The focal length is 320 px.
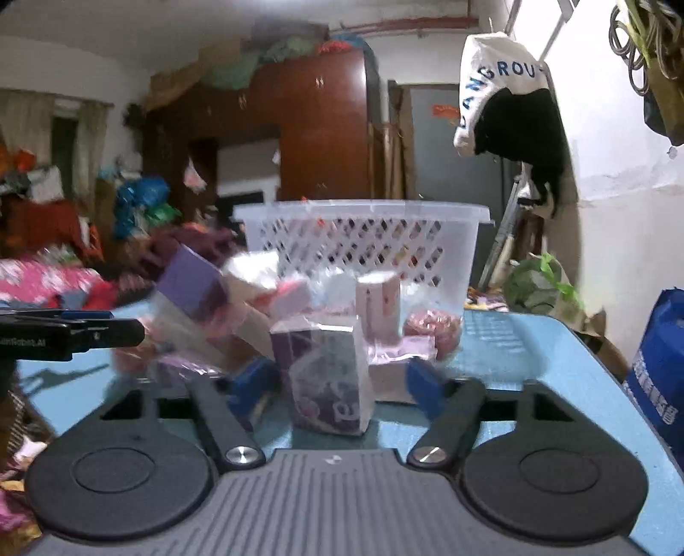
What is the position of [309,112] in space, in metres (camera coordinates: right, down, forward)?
(-0.241, -1.445, 2.382)

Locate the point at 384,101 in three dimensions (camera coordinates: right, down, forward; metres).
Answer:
(0.433, -1.751, 2.655)

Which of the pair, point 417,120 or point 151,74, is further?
point 151,74

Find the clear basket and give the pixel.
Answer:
[364,240]

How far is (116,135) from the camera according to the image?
2.946 m

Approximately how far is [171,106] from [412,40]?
2683 millimetres

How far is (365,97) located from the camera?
222.4 centimetres

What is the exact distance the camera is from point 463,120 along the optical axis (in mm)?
1052

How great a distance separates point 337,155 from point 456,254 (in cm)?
234.5

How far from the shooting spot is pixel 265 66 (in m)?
2.396

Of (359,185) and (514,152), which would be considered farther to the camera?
(359,185)

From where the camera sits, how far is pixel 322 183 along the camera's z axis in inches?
97.78

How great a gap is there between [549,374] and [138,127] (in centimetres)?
451.1

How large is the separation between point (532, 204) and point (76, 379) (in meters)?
1.514

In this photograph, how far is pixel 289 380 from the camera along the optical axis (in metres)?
0.156

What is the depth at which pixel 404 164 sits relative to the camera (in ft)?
8.699

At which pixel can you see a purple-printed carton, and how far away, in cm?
(329, 377), 14.5 cm

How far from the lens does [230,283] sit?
0.672 ft

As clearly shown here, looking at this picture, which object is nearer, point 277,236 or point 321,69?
point 277,236
